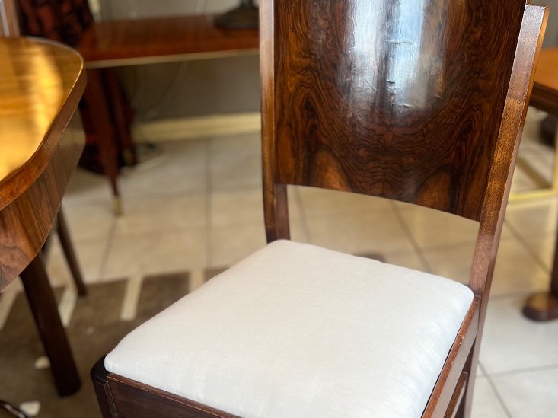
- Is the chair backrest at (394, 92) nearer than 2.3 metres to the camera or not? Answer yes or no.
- yes
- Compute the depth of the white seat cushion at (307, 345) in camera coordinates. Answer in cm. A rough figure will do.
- ~138 centimetres
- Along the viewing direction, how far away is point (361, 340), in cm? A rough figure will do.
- ~139 centimetres
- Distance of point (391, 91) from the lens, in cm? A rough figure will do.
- ~154 centimetres
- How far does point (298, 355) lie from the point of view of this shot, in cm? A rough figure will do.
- ~136 centimetres
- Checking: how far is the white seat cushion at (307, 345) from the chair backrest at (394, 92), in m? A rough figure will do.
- ~0.46 metres
